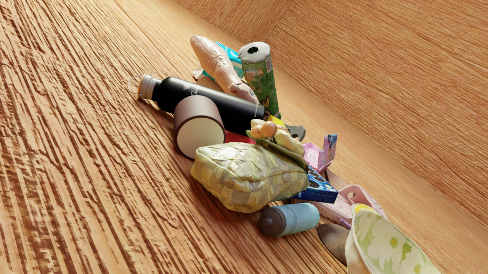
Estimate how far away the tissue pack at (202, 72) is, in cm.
100.5
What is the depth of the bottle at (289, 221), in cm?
48.7
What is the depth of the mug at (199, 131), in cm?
53.8
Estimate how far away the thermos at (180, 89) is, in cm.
59.8
